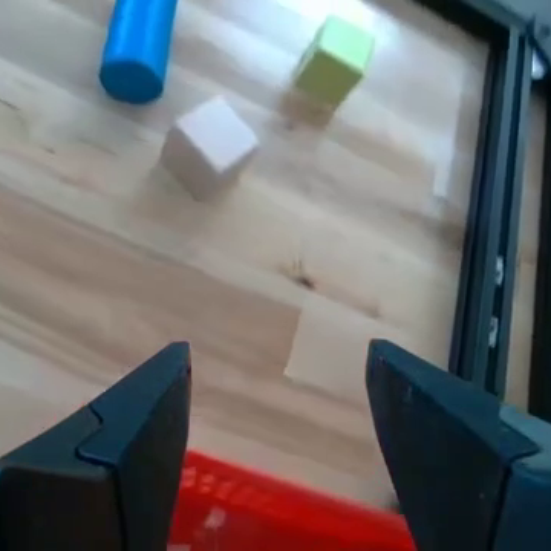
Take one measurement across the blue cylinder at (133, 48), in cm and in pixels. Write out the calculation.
Real span ≈ 2.9 cm
Endpoints: (104, 44), (169, 54)
Span in the image = sqrt((169 - 104)^2 + (54 - 44)^2) = 66 px
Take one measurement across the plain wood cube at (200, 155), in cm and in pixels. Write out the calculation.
Real span ≈ 4.2 cm
Endpoints: (177, 179), (240, 117)
Span in the image = sqrt((240 - 177)^2 + (179 - 117)^2) = 88 px
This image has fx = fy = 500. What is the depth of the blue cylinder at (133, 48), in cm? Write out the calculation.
Distance from the camera = focal length * real span / span in the image = 500 * 2.9 / 66 = 22.0 cm
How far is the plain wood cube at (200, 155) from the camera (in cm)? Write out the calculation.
Distance from the camera = focal length * real span / span in the image = 500 * 4.2 / 88 = 23.9 cm
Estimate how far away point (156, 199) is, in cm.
23.6
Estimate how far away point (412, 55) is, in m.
0.325
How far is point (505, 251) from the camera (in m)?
0.279
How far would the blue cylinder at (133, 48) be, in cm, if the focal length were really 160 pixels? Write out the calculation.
Distance from the camera = focal length * real span / span in the image = 160 * 2.9 / 66 = 7.0 cm
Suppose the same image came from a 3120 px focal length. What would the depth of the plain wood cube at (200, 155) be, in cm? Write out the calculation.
Distance from the camera = focal length * real span / span in the image = 3120 * 4.2 / 88 = 148.9 cm
